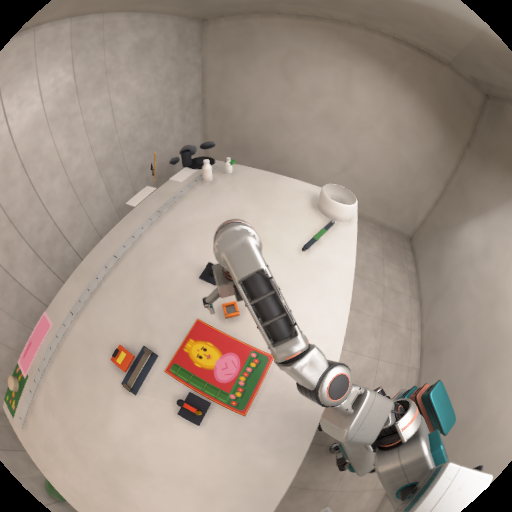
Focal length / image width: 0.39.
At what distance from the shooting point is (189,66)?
4.876ft

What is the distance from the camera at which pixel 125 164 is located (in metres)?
1.517

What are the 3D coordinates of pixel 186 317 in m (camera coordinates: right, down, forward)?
(-0.285, 0.252, 0.750)

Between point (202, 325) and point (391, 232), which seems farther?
point (391, 232)

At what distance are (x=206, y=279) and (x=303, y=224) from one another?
64.7 cm

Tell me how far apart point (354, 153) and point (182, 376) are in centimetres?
254.0

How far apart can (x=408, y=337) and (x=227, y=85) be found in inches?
136.88

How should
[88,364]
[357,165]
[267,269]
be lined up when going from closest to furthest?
[267,269]
[88,364]
[357,165]

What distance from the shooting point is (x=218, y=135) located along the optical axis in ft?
7.896

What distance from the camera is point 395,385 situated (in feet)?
3.742

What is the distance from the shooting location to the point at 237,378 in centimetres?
61.4

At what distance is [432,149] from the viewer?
1354 mm

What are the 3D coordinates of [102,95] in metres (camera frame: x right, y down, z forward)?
(-1.272, -1.330, 0.880)

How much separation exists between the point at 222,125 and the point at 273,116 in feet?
2.442

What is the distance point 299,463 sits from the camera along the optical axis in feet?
1.340

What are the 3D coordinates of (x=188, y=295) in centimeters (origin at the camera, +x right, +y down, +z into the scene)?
(-29.3, 17.2, 81.2)

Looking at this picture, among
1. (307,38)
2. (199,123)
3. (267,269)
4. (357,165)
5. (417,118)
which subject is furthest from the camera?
(199,123)

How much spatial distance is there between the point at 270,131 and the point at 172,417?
2725 millimetres

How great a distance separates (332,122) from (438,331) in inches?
95.29

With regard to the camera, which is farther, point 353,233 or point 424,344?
point 424,344

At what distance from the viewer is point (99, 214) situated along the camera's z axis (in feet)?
4.758

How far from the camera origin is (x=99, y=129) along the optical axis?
1.054m

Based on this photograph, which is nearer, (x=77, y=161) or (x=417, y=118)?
(x=77, y=161)
